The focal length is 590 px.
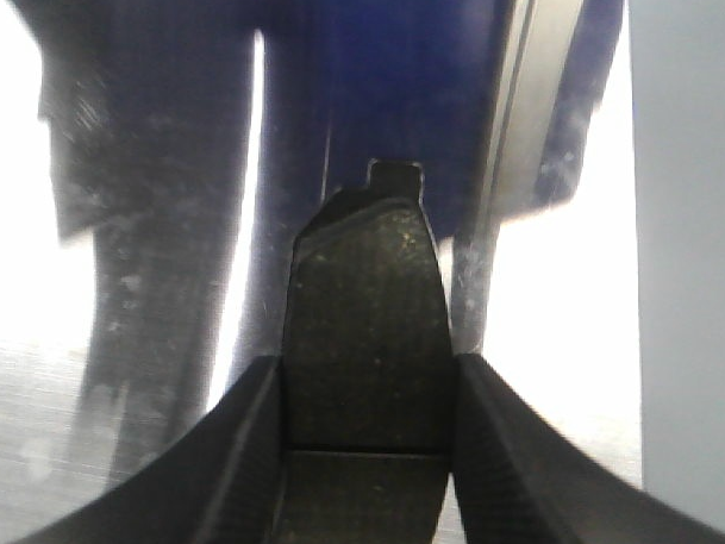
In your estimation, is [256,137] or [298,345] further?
[256,137]

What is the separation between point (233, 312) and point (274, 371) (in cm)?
21.4

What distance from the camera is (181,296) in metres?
0.327

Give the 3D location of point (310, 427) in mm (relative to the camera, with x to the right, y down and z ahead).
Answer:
(-10, 31, 117)

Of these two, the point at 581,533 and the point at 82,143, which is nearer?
the point at 581,533

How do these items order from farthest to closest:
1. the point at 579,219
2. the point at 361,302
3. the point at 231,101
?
the point at 231,101 > the point at 579,219 > the point at 361,302

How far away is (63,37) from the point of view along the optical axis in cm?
40.8

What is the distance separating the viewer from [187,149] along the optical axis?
367 millimetres

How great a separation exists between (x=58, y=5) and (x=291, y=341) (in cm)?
42.0

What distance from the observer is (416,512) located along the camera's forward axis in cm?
12.1

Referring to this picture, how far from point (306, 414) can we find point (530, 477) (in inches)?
2.08

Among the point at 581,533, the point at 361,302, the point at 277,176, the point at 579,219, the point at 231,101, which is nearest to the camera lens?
the point at 581,533

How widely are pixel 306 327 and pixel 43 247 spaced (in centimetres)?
28.5

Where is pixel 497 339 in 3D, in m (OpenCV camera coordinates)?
(0.070, 0.035, 0.308)

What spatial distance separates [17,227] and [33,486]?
0.148 m

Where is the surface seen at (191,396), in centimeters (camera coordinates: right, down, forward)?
(-8.7, 6.4, 30.5)

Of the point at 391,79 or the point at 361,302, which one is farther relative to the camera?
the point at 391,79

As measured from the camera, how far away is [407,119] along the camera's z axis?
0.371 metres

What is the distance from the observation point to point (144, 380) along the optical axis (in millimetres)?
309

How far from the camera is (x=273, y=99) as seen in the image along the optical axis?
1.251 feet

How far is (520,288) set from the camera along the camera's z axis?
31.8cm

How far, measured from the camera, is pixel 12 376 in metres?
0.311
